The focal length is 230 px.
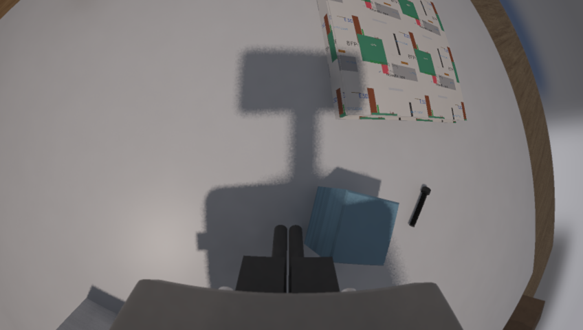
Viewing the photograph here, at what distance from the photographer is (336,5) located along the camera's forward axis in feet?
0.432

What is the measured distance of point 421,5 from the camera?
0.534 ft

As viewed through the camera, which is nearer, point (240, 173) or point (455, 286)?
point (240, 173)

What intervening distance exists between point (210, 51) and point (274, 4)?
5.8 cm

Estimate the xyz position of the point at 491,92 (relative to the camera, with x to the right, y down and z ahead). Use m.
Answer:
(0.266, -0.096, 0.219)

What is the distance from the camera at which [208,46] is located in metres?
0.120

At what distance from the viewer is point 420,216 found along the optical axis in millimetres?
162

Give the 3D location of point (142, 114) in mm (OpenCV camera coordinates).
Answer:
(-82, -28, 108)

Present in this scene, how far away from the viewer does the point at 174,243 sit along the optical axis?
4.37 inches

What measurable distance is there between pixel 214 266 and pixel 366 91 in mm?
137

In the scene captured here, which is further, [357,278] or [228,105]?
[357,278]

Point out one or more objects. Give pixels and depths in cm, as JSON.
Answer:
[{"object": "book", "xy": [390, 61], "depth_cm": 14.2}, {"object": "block", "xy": [350, 226], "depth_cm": 10.3}, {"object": "bolt", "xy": [419, 205], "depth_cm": 15.5}]

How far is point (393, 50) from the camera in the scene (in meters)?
0.144

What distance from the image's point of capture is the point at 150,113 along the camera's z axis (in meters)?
0.110

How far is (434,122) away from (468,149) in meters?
0.063

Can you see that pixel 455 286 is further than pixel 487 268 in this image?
No

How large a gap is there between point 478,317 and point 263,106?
15.30 inches

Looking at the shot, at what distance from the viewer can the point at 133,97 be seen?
10.7 centimetres
